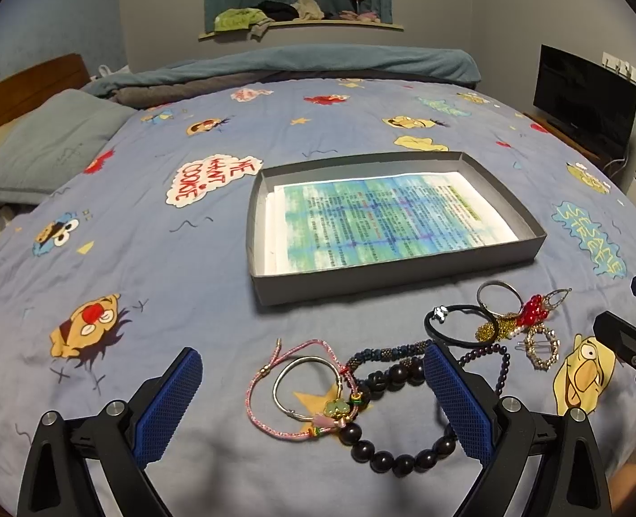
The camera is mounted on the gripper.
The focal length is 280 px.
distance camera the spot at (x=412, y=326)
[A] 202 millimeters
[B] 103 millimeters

[A] 202 millimeters

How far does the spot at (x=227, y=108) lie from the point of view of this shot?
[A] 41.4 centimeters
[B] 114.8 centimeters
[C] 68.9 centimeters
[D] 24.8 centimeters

[C] 68.9 centimeters

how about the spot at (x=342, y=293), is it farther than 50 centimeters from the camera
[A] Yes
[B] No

[B] No

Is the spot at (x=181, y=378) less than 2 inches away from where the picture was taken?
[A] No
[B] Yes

[A] No

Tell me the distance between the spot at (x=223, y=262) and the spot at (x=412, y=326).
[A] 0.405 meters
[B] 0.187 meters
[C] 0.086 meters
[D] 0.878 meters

[B] 0.187 meters

